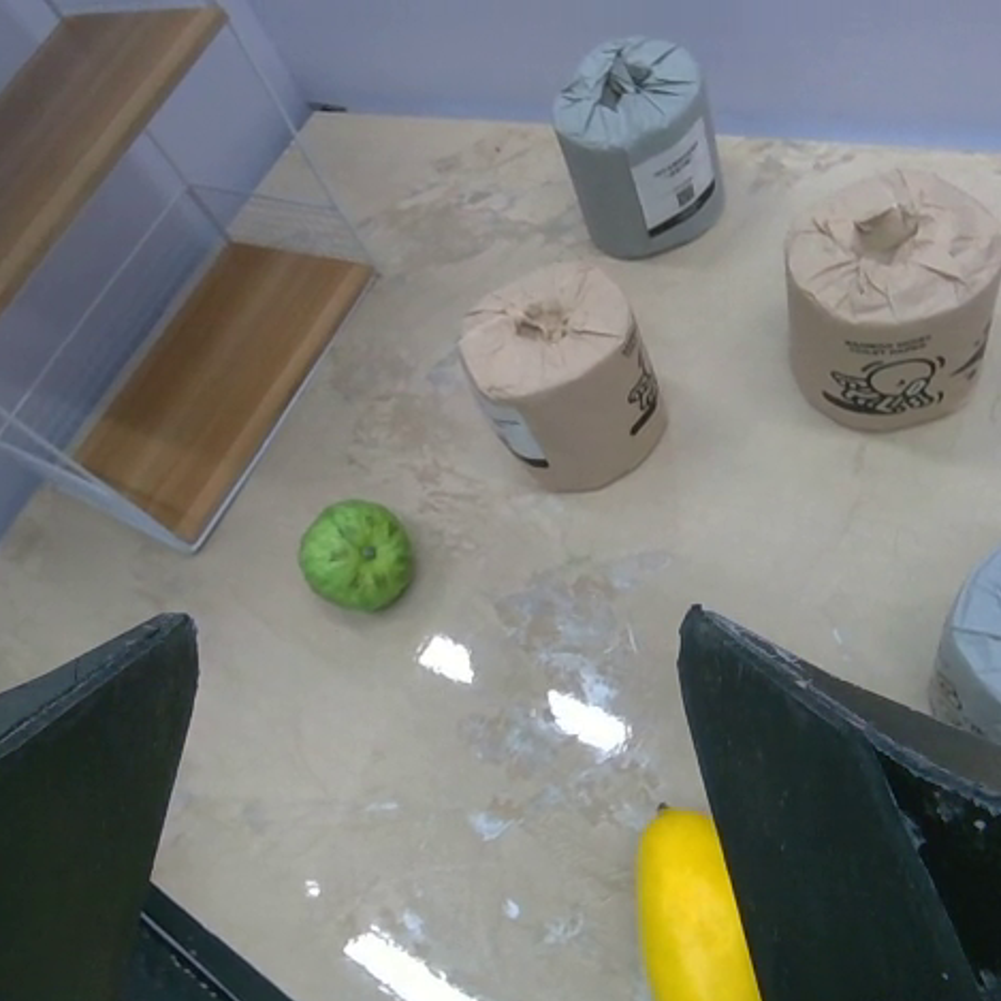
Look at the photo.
<question>Would a hand coming straight in from the left edge of the frame pass the yellow fruit at 696,920's horizontal position before reaching the green fruit at 357,551's?</question>
<answer>no</answer>
<question>Suppose the green fruit at 357,551 gets towed away from the yellow fruit at 696,920. Which side of the green fruit at 357,551 is at the back, right or left?</question>
<answer>right</answer>
